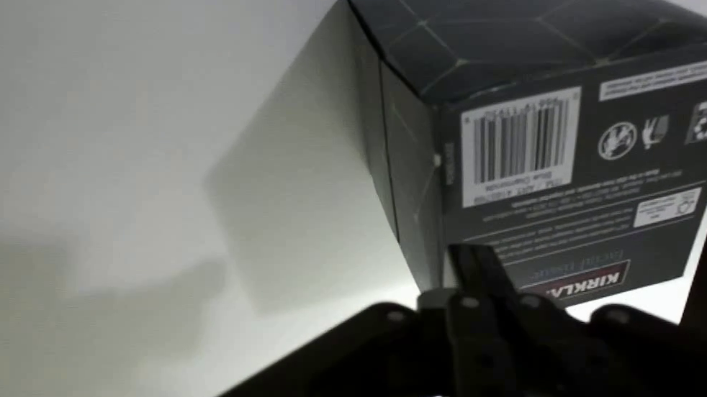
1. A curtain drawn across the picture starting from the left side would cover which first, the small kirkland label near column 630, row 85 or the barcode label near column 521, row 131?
The barcode label.
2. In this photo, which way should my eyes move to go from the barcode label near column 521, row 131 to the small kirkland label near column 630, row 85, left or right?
Right.
